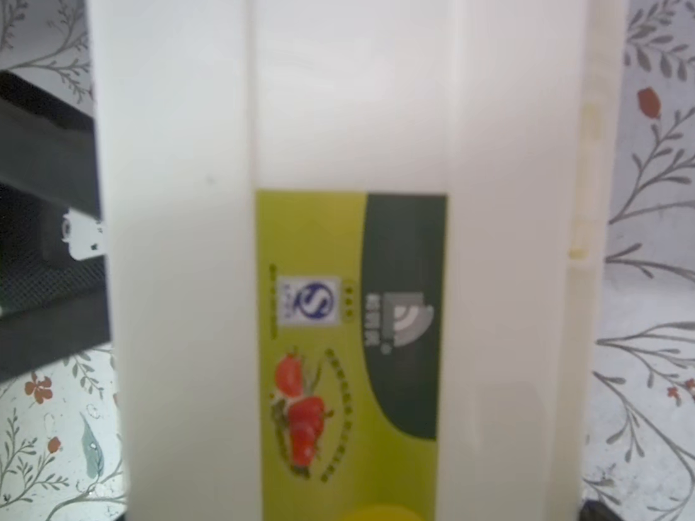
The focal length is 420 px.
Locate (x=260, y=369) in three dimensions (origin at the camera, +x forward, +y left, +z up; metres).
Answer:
(0.070, 0.014, -0.017)

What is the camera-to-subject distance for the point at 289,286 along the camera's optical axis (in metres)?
0.068

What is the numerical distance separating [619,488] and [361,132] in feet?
0.558

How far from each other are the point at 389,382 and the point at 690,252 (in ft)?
0.447

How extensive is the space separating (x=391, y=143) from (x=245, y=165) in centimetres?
2.2

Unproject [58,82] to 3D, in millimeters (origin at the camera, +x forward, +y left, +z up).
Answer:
(204, 130, 75)

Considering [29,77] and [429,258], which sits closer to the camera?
[429,258]

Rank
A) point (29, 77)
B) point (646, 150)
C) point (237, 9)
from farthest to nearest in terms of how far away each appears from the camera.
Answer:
point (29, 77), point (646, 150), point (237, 9)

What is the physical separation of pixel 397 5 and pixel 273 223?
1.32 inches

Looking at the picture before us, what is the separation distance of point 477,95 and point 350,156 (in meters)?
0.020

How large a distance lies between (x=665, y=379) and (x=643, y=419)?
0.053 ft

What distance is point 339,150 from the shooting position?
0.209 feet

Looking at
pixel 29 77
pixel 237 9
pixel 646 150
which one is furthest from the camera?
pixel 29 77

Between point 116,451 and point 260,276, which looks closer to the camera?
point 260,276

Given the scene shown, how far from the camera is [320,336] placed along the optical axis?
0.070m

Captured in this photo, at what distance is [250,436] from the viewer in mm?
71

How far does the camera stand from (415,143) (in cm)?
6.4

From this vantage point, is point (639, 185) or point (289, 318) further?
point (639, 185)

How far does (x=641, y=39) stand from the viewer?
0.143 meters

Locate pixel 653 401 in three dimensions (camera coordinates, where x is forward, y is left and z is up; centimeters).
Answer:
(14.9, -11.4, -4.9)

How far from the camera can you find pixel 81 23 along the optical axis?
19.9 centimetres

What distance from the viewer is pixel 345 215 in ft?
0.216

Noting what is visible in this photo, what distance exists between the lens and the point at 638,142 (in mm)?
145
